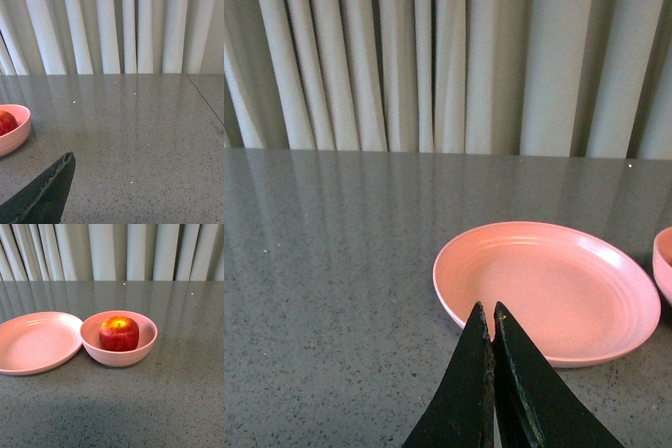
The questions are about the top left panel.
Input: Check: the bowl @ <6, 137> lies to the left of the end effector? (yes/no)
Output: Yes
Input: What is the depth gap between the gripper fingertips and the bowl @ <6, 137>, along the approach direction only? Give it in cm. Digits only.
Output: 14.8
